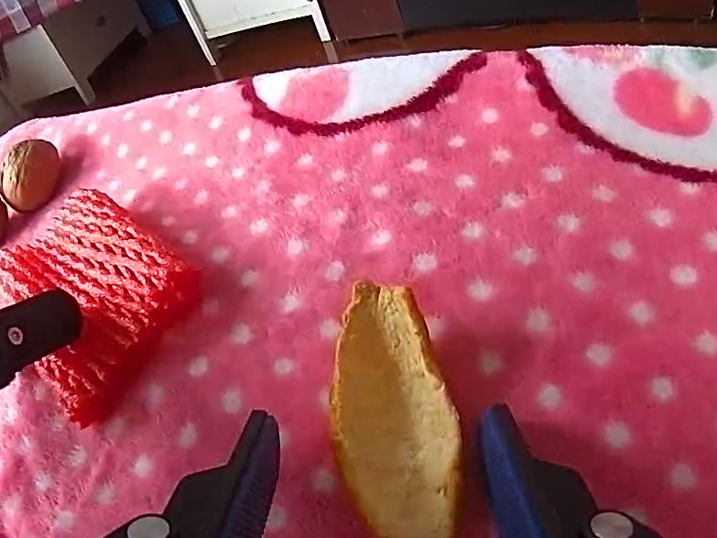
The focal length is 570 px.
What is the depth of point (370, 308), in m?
0.140
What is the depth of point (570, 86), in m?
0.186
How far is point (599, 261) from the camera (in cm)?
14.9
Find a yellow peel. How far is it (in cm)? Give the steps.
Pixel: (396, 447)
Opposite edges: (331, 435), (457, 411)
Size in pixels = sqrt((457 - 331)^2 + (435 - 411)^2) = 128 px
Actual size ≈ 2.9 cm
Depth = focal length * actual size / size in pixels = 570 * 2.9 / 128 = 12.9 cm
